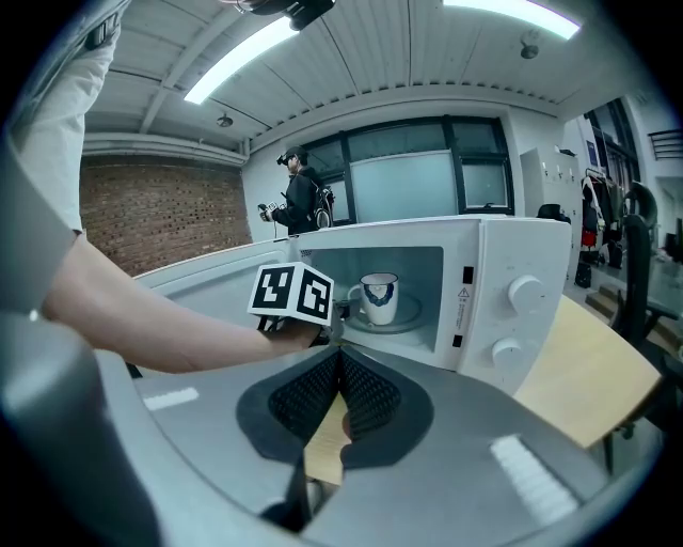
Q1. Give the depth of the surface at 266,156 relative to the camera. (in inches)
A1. 94.4 in

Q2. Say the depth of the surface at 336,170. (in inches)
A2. 95.5 in

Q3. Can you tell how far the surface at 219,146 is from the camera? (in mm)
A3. 2040 mm

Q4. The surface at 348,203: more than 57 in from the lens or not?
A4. yes

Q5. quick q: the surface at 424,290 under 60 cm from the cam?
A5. yes

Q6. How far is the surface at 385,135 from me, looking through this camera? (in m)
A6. 2.015 m

